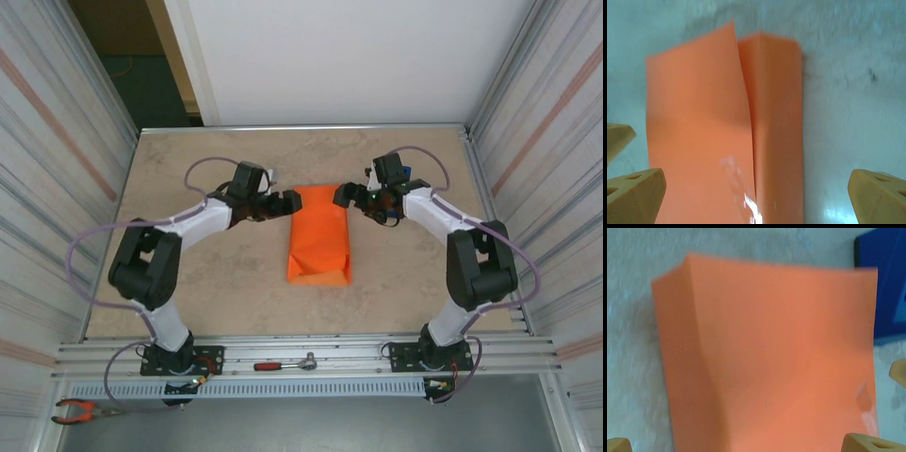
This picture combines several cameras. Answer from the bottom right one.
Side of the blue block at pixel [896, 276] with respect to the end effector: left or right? right
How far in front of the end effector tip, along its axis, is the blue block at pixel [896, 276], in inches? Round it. 9 in
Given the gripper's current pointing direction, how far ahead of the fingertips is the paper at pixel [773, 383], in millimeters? 43 mm
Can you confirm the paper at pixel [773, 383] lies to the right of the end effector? yes
